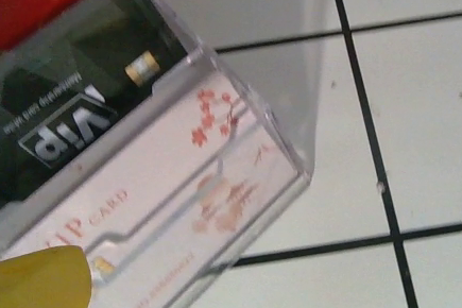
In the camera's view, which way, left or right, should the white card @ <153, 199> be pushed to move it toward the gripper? right
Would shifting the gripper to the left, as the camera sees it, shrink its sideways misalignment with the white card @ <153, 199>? yes
